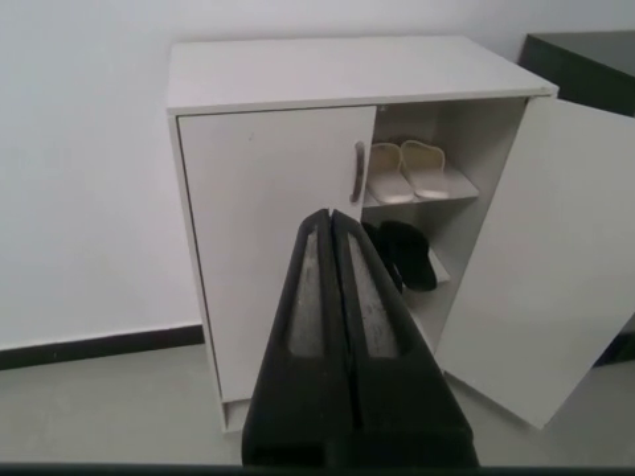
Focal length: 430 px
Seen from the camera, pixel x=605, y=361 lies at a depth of 51 inches.
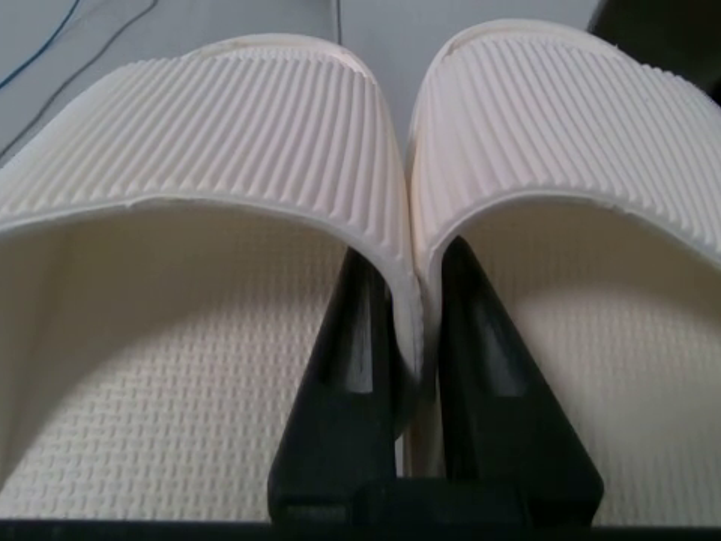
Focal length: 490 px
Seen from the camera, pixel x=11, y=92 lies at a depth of 40 inches.
